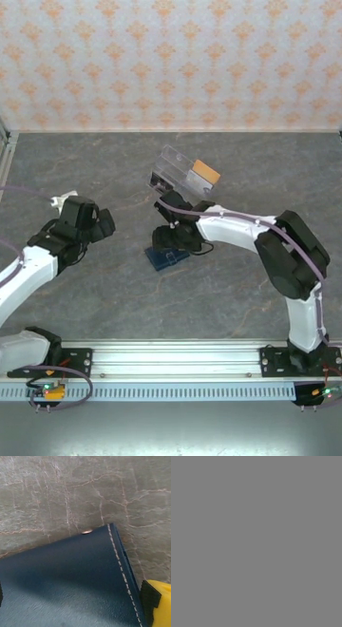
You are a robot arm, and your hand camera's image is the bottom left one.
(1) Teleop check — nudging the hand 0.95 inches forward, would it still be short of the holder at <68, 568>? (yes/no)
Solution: no
